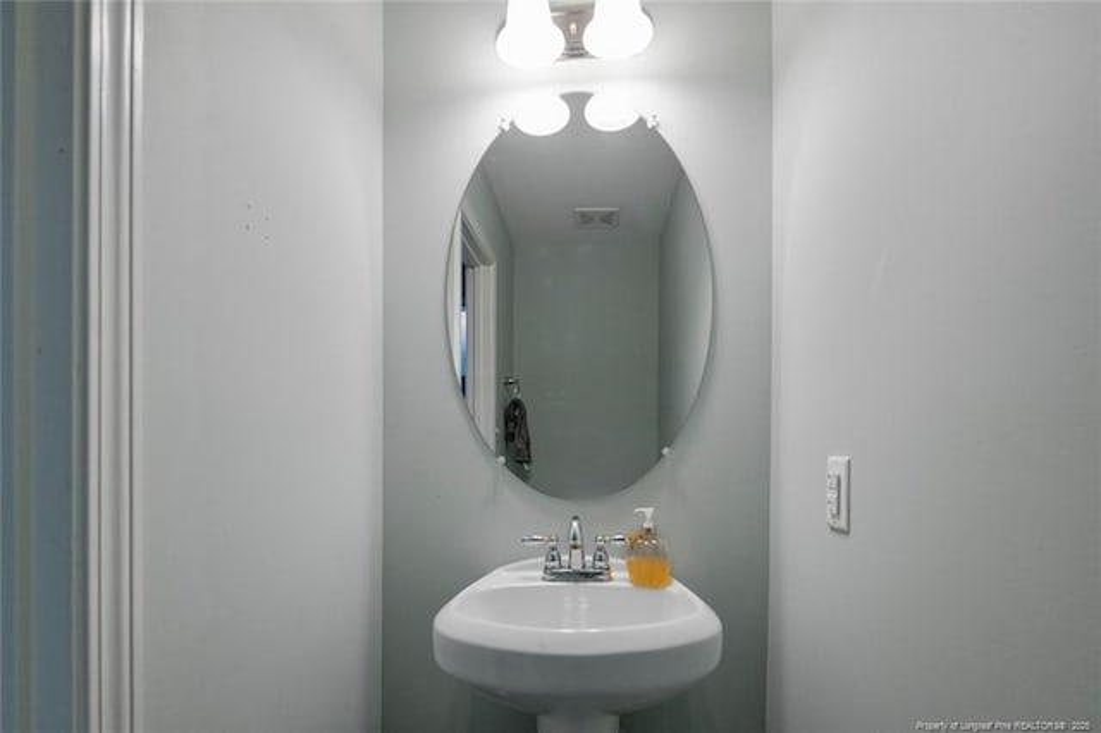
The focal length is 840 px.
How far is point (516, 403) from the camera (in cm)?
174.5
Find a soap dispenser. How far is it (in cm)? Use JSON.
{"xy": [647, 554], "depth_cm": 159.6}
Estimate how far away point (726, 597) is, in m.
1.676
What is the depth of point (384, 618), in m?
1.744
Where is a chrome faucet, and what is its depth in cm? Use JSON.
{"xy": [575, 556], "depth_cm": 164.2}
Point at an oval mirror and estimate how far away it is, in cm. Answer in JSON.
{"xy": [580, 303], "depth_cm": 174.2}
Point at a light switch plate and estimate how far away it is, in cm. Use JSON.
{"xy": [836, 492], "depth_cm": 133.5}
